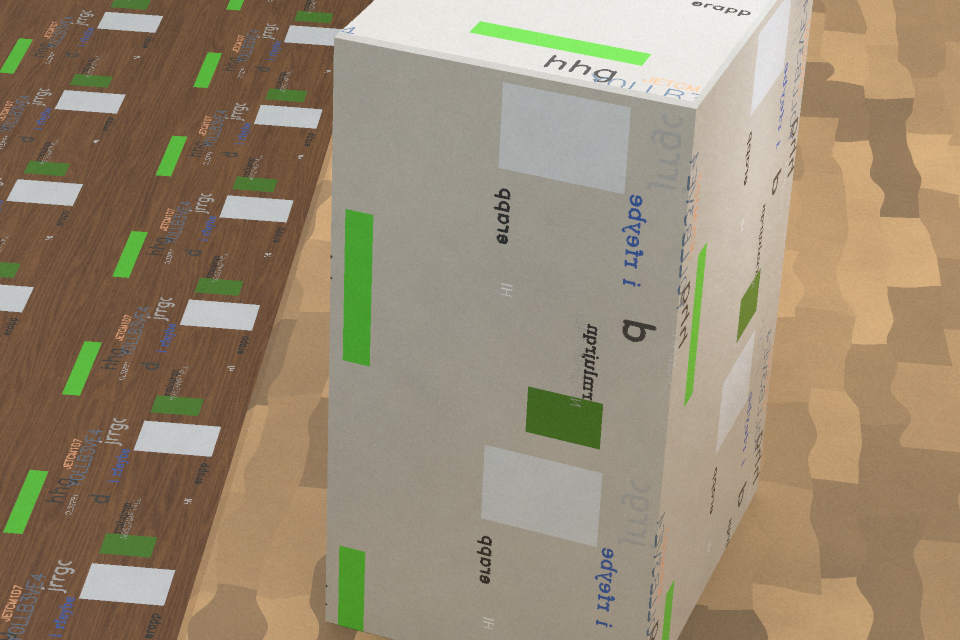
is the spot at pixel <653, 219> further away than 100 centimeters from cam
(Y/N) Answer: N
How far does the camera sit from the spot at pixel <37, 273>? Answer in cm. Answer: Looks like 254.3 centimeters.
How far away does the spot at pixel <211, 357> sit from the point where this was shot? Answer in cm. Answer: Roughly 242.1 centimeters.
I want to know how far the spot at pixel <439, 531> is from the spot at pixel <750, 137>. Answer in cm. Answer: Estimated: 9.1 centimeters.
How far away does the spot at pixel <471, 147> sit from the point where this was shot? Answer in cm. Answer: I'd say 44.0 centimeters.
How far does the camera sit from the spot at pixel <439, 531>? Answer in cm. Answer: Its depth is about 48.0 centimeters.
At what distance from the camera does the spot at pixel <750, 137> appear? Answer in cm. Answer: 46.5 centimeters from the camera.
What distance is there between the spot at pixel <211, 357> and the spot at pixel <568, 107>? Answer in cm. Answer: Around 201.0 centimeters, point to point.
